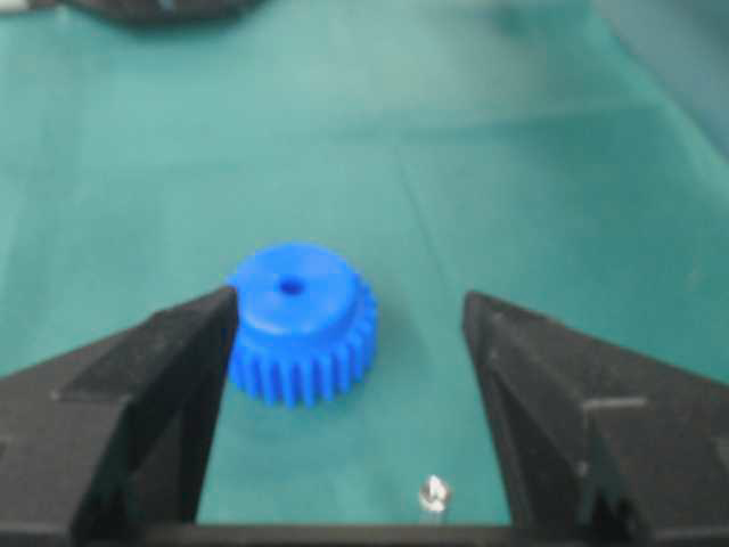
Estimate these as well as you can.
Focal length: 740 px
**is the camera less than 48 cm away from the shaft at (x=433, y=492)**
yes

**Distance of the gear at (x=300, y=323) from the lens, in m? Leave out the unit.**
0.328

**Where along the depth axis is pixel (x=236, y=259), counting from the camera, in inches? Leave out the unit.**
16.5

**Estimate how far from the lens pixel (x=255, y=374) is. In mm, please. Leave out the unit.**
338

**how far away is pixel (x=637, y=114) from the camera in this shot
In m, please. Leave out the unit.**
0.530

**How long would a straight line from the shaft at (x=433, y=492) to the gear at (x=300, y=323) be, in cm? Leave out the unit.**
9.9

